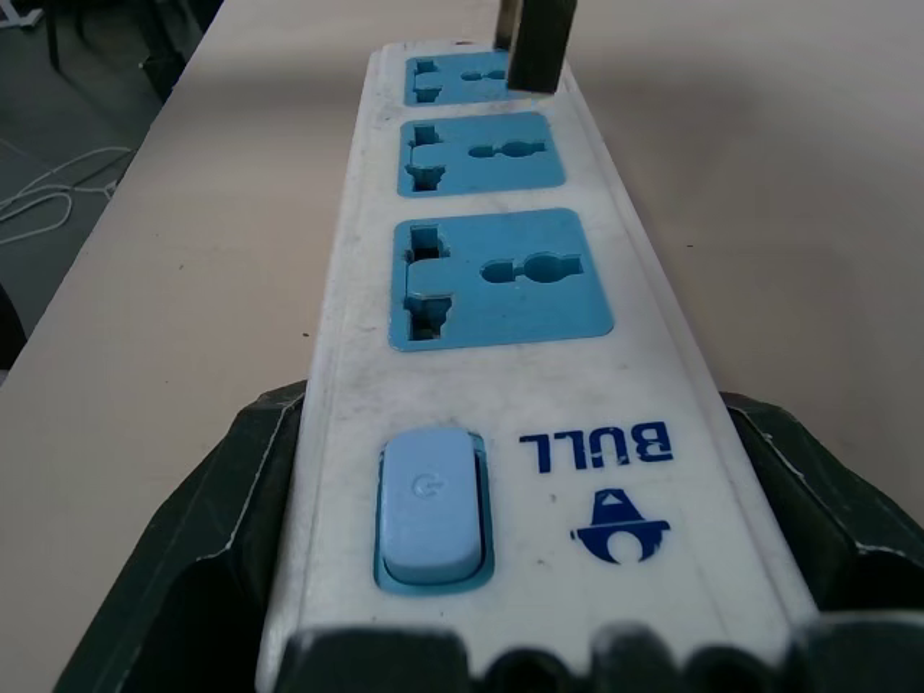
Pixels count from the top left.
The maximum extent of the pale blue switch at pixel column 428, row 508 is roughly 17 mm.
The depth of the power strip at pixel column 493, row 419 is 72 mm.
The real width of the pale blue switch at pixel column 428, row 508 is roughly 11 mm.
